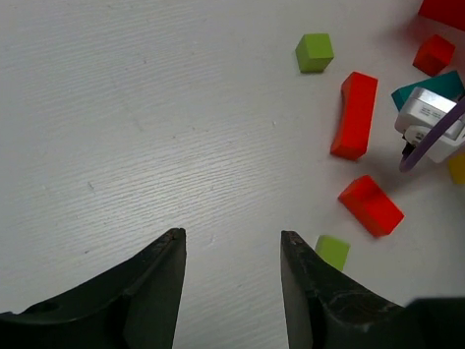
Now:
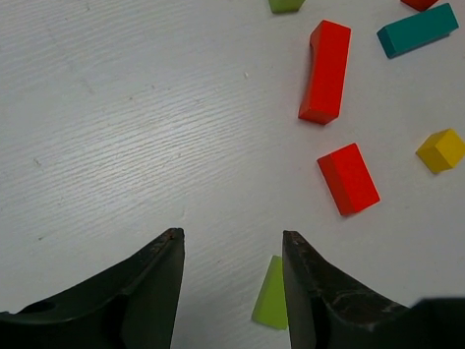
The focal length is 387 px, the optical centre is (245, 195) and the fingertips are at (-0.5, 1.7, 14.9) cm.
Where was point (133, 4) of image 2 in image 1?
[181, 60]
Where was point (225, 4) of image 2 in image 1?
[259, 64]
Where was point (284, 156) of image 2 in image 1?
[305, 194]
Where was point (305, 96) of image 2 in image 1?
[336, 135]
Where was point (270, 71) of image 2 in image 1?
[296, 120]
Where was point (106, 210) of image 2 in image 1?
[145, 232]
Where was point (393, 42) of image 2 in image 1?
[406, 102]
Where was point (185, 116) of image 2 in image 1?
[219, 155]
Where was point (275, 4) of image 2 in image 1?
[303, 65]
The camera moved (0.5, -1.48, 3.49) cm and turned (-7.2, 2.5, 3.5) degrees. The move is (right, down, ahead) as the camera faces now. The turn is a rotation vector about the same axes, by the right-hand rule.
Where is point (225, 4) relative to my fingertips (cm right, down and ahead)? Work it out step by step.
In image 1: (259, 64)
Lens distortion: small
Corrected for the turn = (259, 64) rotated by (7.2, -2.5, -3.5) degrees = (232, 7)
Disparity in x = 232 - 225 = 7 px, too small to triangulate
Estimated depth ≈ 30.8 cm
Right of the camera = (x - centre x) · depth / focal length = (225 - 245) · 30.8 / 387 = -1.6 cm
Down from the camera = (y - centre y) · depth / focal length = (4 - 195) · 30.8 / 387 = -15.2 cm
Offset = (right, down, depth) - fingertips = (-1.6, -15.2, 30.8) - (-0.5, 1.7, 14.9) = (-1.1, -16.9, 15.9) cm
Would closing now pinch that exact spot? no
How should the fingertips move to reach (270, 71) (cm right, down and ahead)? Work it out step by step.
In image 1: (296, 120)
Lens distortion: small
Corrected for the turn = (296, 120) rotated by (7.2, -2.5, -3.5) degrees = (274, 66)
Disparity in y = 66 - 71 = -5 px, too small to triangulate
Estimated depth ≈ 31.2 cm
Right of the camera = (x - centre x) · depth / focal length = (270 - 245) · 31.2 / 387 = 2.0 cm
Down from the camera = (y - centre y) · depth / focal length = (71 - 195) · 31.2 / 387 = -10.0 cm
Offset = (right, down, depth) - fingertips = (2.0, -10.0, 31.2) - (-0.5, 1.7, 14.9) = (2.5, -11.7, 16.3) cm
Would closing now pinch that exact spot? no
